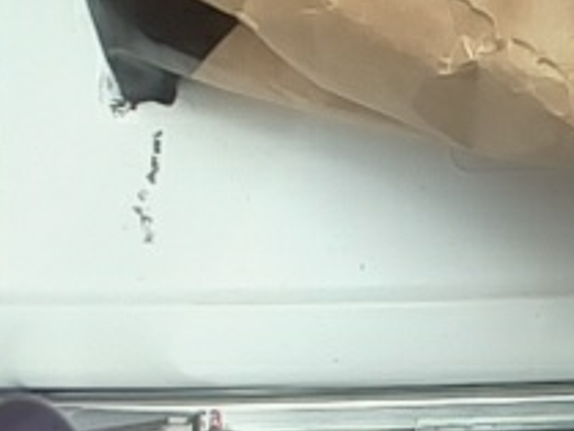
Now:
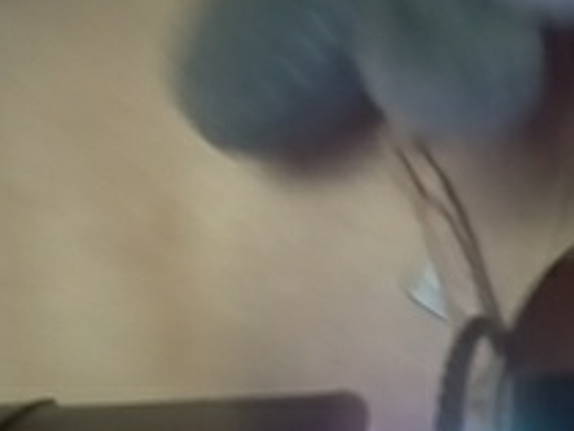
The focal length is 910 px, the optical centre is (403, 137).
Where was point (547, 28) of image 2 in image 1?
out of view
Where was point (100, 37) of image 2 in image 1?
out of view
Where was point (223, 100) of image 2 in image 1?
out of view
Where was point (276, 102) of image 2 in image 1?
out of view
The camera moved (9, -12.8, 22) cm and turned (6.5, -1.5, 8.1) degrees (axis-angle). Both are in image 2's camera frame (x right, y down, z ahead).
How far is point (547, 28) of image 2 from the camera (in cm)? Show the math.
In image 1: out of view, so can't triangulate
Estimated depth: about 7.0 cm
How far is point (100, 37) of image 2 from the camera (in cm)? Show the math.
In image 1: out of view, so can't triangulate
Estimated depth: about 10.5 cm
